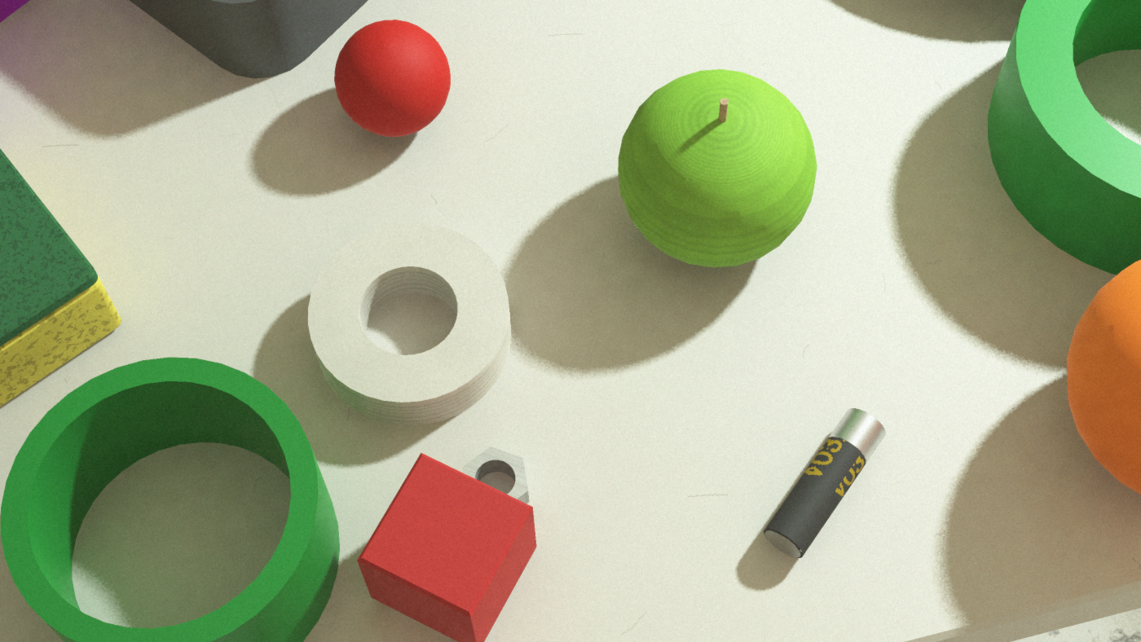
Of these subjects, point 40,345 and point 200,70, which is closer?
point 40,345

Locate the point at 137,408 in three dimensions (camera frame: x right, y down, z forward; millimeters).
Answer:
(-132, 27, 546)

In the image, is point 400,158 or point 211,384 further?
point 400,158

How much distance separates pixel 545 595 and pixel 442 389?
2.82 inches

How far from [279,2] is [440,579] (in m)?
0.213

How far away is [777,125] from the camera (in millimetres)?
561

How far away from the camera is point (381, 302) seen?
596 mm

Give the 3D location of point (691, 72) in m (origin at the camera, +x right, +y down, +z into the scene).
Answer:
(0.043, -0.089, 0.637)

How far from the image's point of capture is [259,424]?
0.540 m

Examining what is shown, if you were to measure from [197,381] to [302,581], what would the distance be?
0.224ft

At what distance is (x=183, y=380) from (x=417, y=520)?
82 mm

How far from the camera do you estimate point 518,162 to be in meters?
0.622

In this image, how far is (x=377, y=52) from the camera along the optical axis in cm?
59.6

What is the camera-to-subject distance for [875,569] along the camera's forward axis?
555 millimetres

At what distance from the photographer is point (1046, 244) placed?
604 mm

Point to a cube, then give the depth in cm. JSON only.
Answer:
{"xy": [448, 551], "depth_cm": 52.0}

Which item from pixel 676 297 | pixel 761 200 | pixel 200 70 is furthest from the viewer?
pixel 200 70

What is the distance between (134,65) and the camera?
0.642 m
